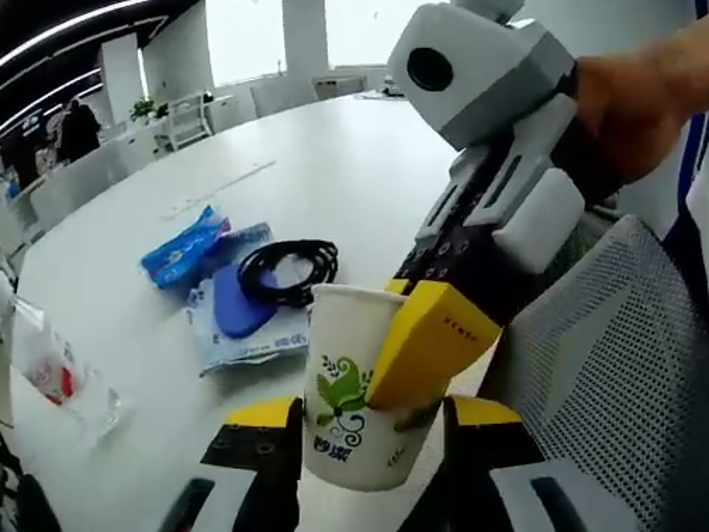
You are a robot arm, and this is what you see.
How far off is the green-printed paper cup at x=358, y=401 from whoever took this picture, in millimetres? 99 mm
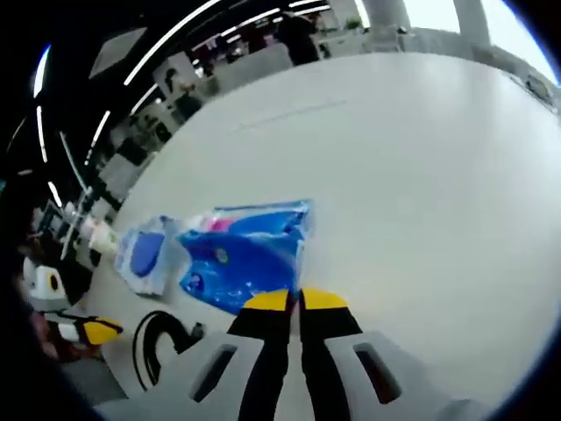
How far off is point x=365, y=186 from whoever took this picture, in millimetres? 168 mm
